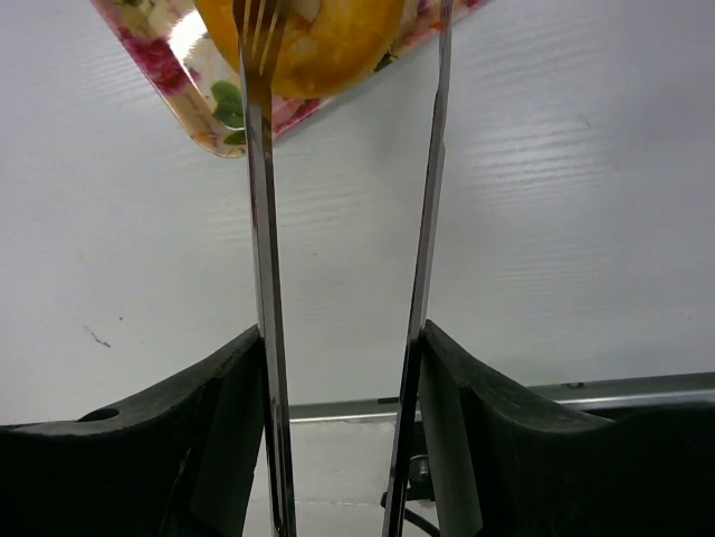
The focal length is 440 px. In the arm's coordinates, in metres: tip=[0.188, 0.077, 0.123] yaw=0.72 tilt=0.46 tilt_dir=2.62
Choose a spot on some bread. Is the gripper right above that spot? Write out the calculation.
Bread: at (335, 45)
Where the gripper would land: (379, 228)
Offset right in the image ≈ -0.010 m
Offset up in the image ≈ 0.087 m
Image right, in the arm's axes = (cos(yaw), sin(yaw)) = (cos(0.72), sin(0.72)) = (0.752, 0.659)
Image up, in the arm's axes = (-sin(yaw), cos(yaw)) = (-0.659, 0.752)
Move = offset right × image right + offset up × image up = -0.010 × (0.752, 0.659) + 0.087 × (-0.659, 0.752) = (-0.065, 0.059) m
Goal = tip + move = (0.188, 0.077) + (-0.065, 0.059) = (0.123, 0.136) m
Length of the move = √((-0.065)² + 0.059²) = 0.088 m
Lined up (within 0.02 m)? 0.088 ≥ 0.02, so no
